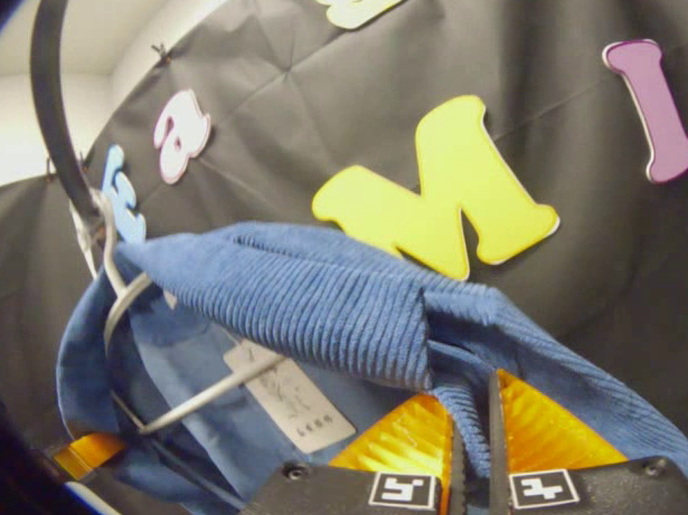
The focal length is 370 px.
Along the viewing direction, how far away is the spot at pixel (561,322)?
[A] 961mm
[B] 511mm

B

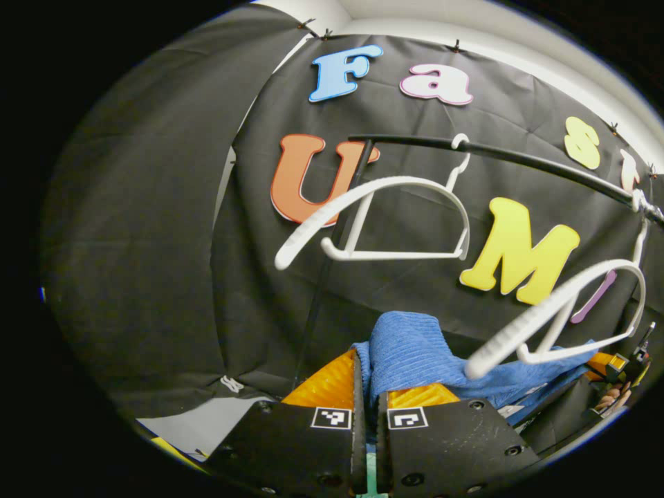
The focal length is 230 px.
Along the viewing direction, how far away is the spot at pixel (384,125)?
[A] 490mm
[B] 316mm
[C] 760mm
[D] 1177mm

A

